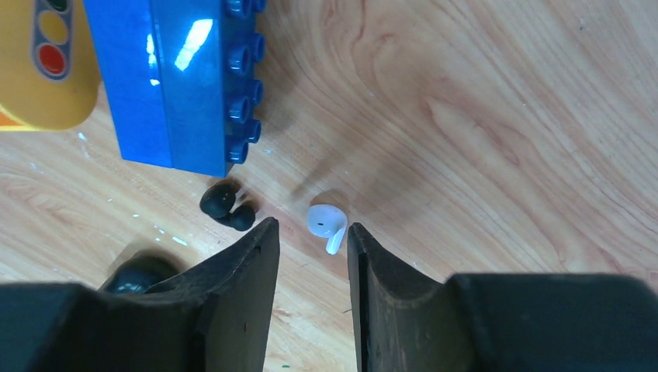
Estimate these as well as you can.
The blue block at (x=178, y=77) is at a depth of 3.9 inches.
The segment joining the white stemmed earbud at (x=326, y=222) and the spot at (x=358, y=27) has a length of 3.3 inches.
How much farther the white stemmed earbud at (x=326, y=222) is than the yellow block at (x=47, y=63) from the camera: 2.2 inches.
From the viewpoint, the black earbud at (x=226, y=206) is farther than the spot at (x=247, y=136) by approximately 0.9 inches.
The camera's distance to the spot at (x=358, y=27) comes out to 4.4 inches.
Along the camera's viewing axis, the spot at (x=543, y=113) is 4.7 inches out.
